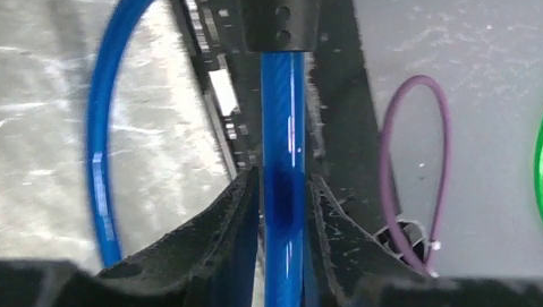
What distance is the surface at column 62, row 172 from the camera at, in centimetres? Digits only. 27.2
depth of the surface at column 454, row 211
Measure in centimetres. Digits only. 46.7
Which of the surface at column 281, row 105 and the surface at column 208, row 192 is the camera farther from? surface at column 208, row 192
